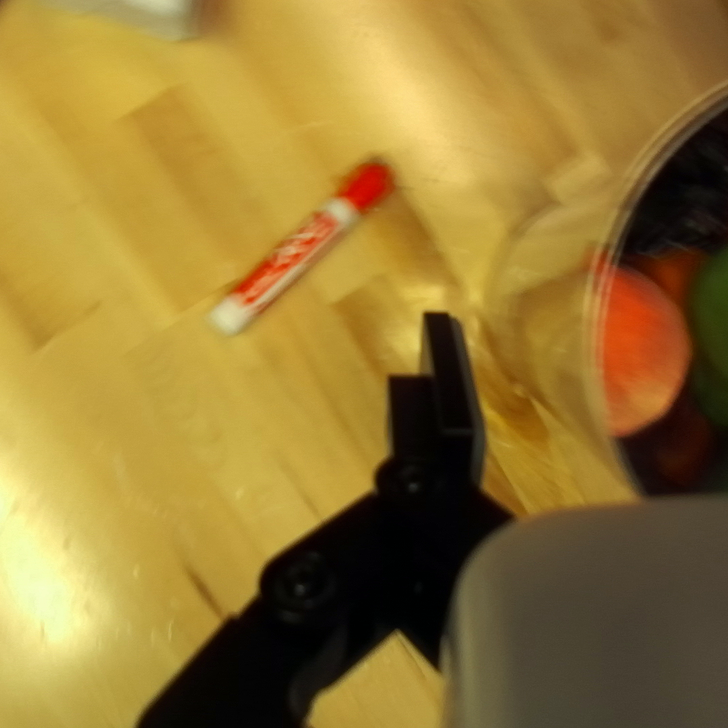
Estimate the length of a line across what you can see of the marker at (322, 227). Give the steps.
Actual size ≈ 12.0 cm
Edge pixels: (217, 328), (387, 166)
Apparent size = sqrt((387 - 217)^2 + (328 - 166)^2) = 235 px
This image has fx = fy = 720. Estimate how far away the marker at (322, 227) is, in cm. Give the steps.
Depth = focal length * actual size / apparent size = 720 * 12.0 / 235 = 36.8 cm
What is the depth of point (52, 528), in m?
0.376
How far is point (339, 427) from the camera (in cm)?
39.7
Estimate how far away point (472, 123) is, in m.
0.388
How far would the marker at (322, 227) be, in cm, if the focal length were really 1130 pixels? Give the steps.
Depth = focal length * actual size / apparent size = 1130 * 12.0 / 235 = 57.7 cm
